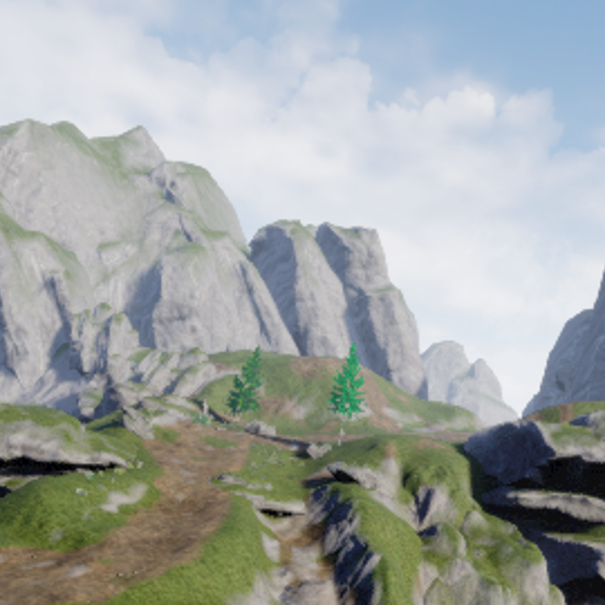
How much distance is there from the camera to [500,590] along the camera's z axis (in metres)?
50.7

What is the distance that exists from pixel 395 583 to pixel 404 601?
132 cm

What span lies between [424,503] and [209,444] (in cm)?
2171

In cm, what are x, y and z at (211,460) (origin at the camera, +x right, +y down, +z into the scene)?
(-811, 1471, 6397)

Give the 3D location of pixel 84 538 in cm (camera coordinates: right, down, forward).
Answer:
(-1338, 1476, 4305)

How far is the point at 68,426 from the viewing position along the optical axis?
59.0 meters

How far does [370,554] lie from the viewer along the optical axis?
151ft

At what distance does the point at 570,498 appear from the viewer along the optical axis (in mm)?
61238

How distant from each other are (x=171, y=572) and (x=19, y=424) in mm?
25181

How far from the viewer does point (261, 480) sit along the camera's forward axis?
5752cm

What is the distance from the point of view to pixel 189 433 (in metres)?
71.4

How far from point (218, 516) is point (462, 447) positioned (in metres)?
34.3

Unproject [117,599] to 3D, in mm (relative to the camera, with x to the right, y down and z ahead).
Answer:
(-9486, 15340, 35115)

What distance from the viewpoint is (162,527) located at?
46.2 m

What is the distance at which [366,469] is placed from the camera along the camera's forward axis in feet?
200

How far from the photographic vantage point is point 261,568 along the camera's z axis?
145 ft
